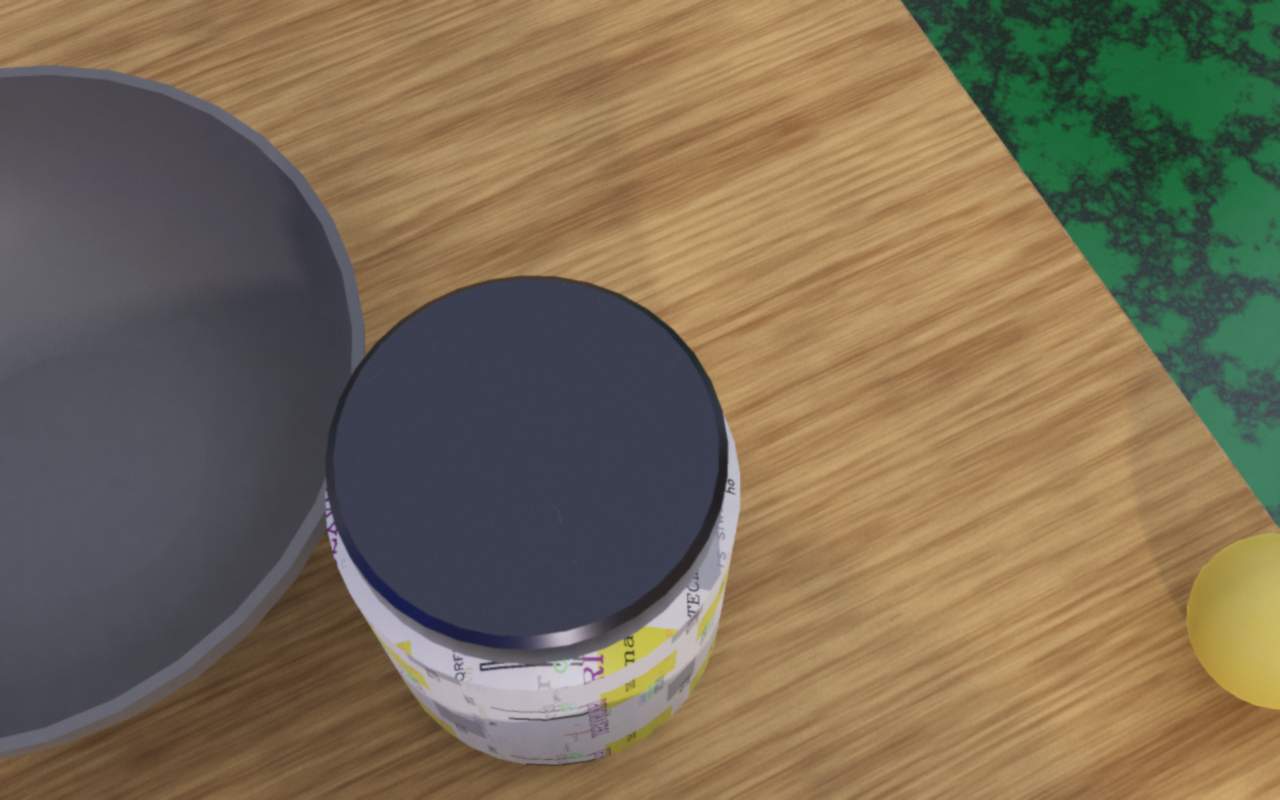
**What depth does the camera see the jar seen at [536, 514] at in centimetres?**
Approximately 28.2 cm.

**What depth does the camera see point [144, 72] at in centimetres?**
Approximately 45.5 cm.

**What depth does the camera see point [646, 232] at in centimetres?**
Approximately 43.2 cm.

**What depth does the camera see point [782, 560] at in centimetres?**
Approximately 39.1 cm.

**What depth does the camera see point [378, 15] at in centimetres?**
Approximately 46.4 cm.

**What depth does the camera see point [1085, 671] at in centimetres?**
Approximately 37.9 cm.

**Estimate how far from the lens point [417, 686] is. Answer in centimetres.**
Approximately 32.9 cm.

